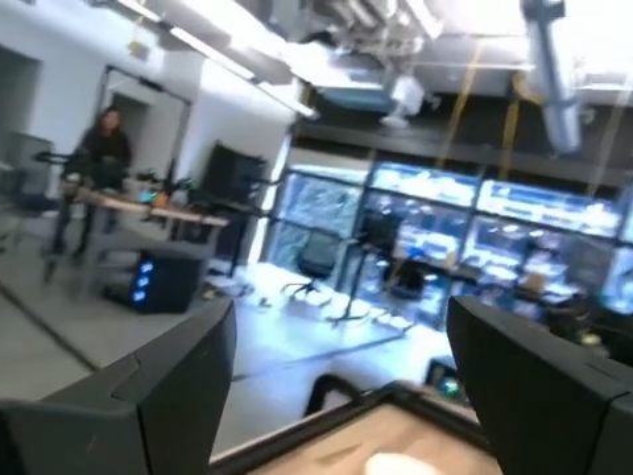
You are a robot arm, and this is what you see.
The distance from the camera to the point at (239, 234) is 476.2 cm.
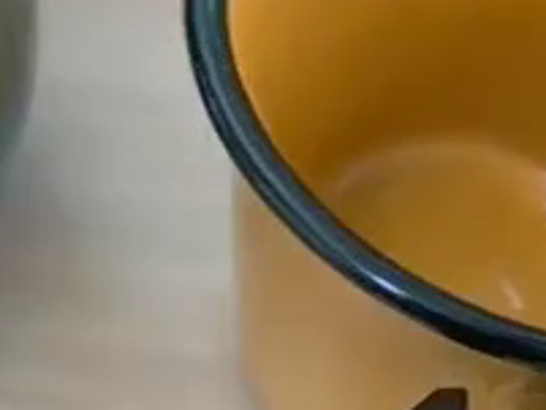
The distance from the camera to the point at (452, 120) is 17.1 cm.
